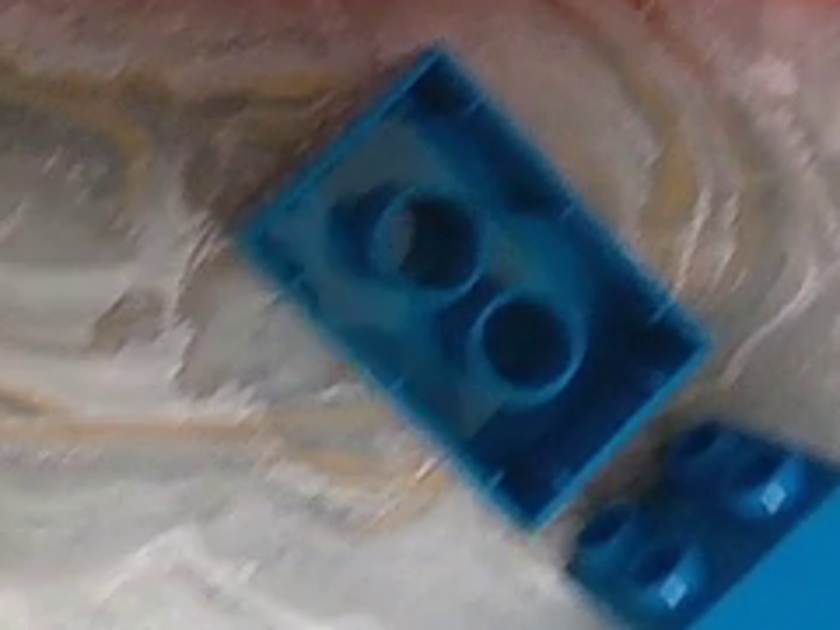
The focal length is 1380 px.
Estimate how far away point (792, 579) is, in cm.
15.3
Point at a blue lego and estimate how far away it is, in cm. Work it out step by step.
Position in the image: (432, 243)
Endpoints: (332, 140), (629, 436)
Apparent size = √((629 - 332)² + (436 - 140)²) = 419 px
Real size ≈ 4.8 cm
Distance from the camera = focal length × real size / apparent size = 1380 × 4.8 / 419 = 15.8 cm
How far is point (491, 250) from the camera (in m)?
0.155
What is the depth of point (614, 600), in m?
0.166
